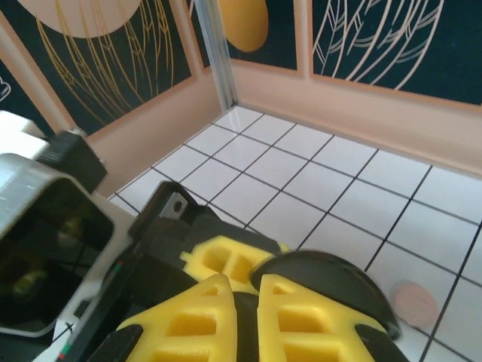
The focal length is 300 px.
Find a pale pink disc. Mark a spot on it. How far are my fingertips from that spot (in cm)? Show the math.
Where the fingertips would meet: pixel (247, 294), depth ≈ 9.3 cm
Pale pink disc: pixel (415, 305), depth ≈ 36.5 cm
Forward = object depth - fingertip depth = 36.5 - 9.3 = 27.2 cm
Right of the fingertips ≈ 21.4 cm
Down from the fingertips ≈ 11.5 cm
Total distance = sqrt(forward^2 + right^2 + down^2) = sqrt(27.2^2 + 21.4^2 + 11.5^2) = 36.5 cm
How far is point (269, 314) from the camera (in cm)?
6.7
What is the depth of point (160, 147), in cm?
76.2
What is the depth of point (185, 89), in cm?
77.3
